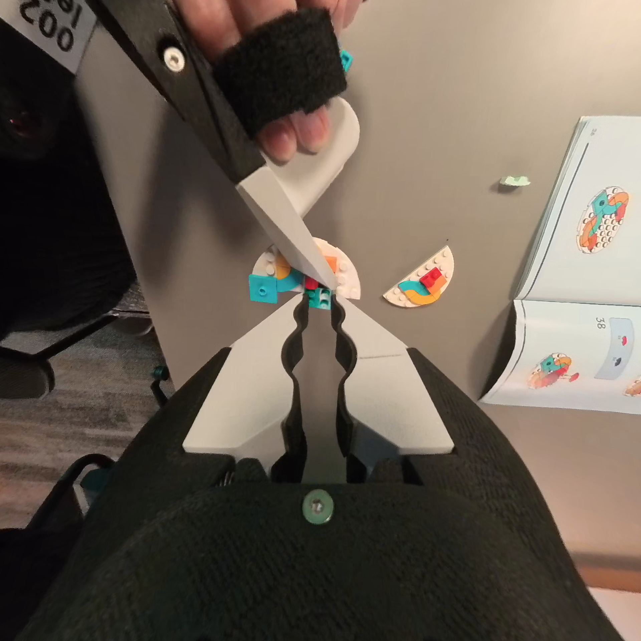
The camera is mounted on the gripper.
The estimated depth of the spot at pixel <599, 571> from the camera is thirty-nine centimetres.
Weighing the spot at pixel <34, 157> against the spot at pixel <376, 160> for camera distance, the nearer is the spot at pixel <34, 157>.
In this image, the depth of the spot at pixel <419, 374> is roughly eight centimetres.
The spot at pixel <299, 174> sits twelve centimetres from the camera.
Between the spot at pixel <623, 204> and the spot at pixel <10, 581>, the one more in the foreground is the spot at pixel <623, 204>.
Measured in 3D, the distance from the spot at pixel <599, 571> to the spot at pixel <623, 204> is fifty-two centimetres.
